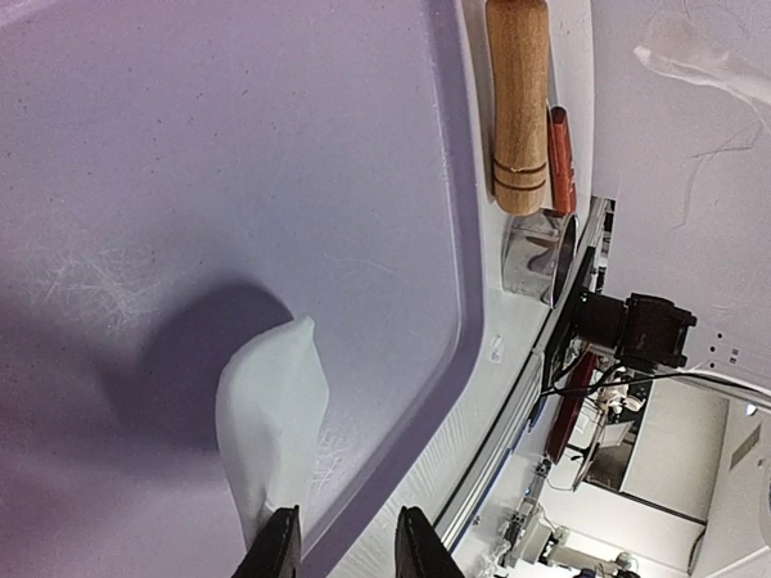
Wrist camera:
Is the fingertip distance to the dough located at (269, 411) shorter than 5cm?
Yes

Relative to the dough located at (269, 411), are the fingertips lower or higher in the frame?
Lower

